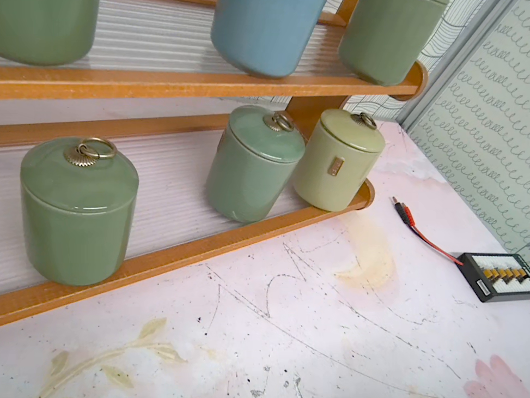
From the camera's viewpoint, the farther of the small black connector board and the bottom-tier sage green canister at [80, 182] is the small black connector board.
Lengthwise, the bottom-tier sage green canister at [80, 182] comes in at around 4 inches.
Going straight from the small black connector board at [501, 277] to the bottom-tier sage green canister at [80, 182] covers 23 inches.
